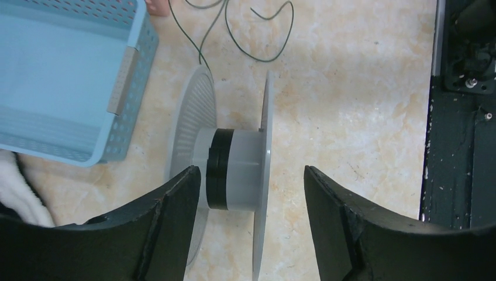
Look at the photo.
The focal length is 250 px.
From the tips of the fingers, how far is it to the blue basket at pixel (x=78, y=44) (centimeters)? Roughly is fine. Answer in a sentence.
The Euclidean distance from the gripper fingertips to the blue basket is 38 centimetres.
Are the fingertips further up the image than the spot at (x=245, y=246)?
Yes.
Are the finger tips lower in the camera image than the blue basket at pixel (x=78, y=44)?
Yes.
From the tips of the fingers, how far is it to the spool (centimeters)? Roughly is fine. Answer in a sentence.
The Euclidean distance from the gripper fingertips to the spool is 6 centimetres.
